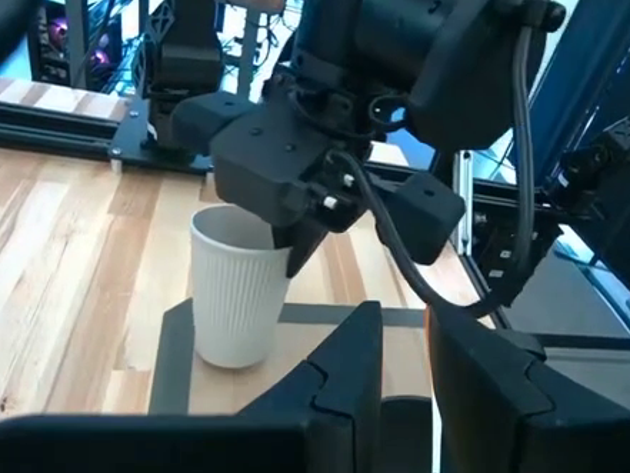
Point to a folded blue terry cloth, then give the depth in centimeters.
I can't find the folded blue terry cloth in this picture.
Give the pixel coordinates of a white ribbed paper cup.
(235, 292)
